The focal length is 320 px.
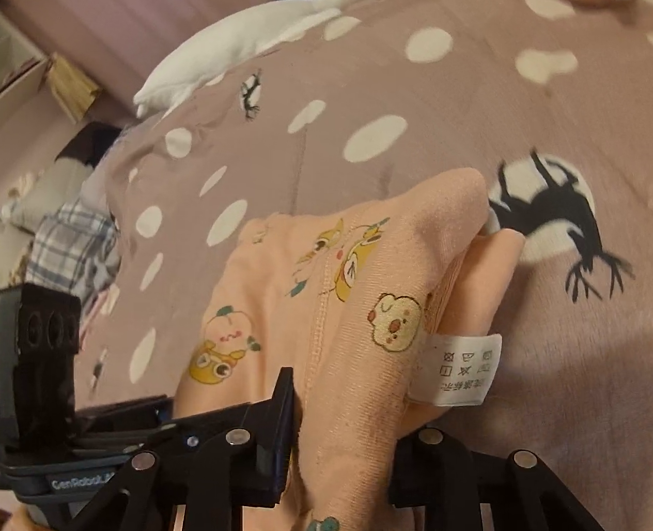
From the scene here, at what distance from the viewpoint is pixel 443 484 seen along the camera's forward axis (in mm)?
56

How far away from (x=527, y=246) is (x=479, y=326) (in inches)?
2.83

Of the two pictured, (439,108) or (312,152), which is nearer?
(439,108)

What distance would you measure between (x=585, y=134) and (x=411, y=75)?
24.0cm

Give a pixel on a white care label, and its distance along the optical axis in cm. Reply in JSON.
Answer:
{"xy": [459, 367], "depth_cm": 8.8}

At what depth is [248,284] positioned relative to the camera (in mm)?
194

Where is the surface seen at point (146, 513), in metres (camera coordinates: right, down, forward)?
(-0.039, 0.051, 0.044)

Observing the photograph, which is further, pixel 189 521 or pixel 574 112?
pixel 574 112

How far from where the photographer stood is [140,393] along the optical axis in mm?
273

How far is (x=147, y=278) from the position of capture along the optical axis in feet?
1.545

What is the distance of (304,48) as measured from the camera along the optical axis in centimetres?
46.3

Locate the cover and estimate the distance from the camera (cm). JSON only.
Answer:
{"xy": [591, 381], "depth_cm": 8.5}

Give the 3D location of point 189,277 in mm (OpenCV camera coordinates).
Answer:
(-160, 11, 350)

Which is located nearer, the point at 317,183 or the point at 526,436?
the point at 526,436

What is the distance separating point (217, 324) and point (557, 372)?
0.179 meters

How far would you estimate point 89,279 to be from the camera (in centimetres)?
59.1

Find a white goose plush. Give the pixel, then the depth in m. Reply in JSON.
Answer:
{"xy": [250, 39], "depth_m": 0.594}

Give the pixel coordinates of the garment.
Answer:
(359, 303)

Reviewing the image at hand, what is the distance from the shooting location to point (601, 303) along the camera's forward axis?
98 millimetres

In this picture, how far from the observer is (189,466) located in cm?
6.7

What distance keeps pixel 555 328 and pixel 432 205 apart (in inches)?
3.14
